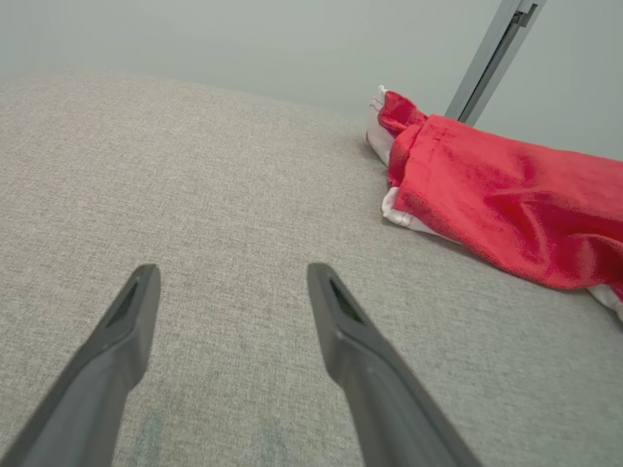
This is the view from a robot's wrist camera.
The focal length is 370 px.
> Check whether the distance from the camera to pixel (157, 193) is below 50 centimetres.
Yes
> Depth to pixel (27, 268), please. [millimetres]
About 160 millimetres
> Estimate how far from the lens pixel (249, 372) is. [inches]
About 6.1 inches
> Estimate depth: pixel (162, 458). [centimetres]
About 12.5 centimetres
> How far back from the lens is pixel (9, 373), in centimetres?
About 12.6 centimetres
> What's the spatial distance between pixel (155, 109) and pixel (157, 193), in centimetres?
About 13.8 centimetres
